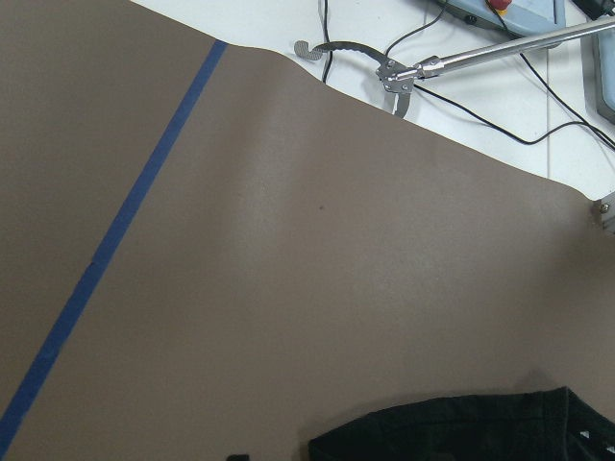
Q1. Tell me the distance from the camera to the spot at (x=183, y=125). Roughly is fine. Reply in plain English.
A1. 325 millimetres, roughly.

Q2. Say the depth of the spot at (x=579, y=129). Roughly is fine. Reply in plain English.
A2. About 634 millimetres.

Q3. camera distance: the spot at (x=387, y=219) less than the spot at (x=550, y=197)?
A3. Yes

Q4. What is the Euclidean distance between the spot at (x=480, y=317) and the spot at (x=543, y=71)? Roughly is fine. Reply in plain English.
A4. Best guess: 509 millimetres.

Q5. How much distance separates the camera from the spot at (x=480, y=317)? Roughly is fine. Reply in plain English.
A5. Looks like 329 millimetres.

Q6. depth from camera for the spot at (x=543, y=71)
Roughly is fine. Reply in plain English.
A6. The spot at (x=543, y=71) sits about 669 millimetres away.

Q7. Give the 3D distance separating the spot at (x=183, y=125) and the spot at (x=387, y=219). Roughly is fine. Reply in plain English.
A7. Just about 167 millimetres.

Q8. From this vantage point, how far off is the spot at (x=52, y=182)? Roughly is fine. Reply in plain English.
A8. About 280 millimetres.

